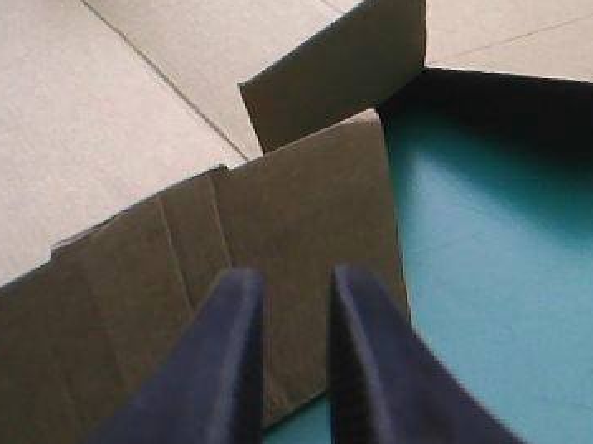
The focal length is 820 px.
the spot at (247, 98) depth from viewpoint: 33 centimetres
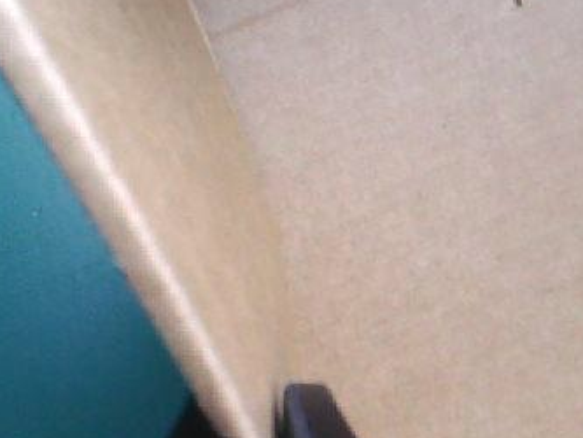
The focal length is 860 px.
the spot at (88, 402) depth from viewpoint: 31 centimetres
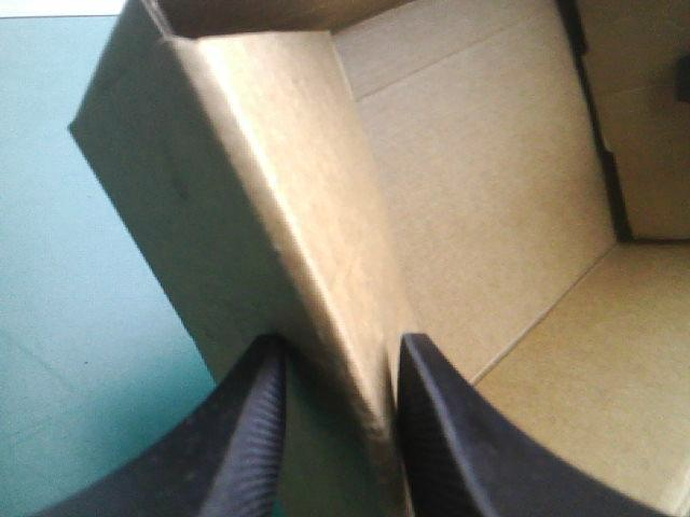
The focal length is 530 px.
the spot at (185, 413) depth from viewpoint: 36 centimetres
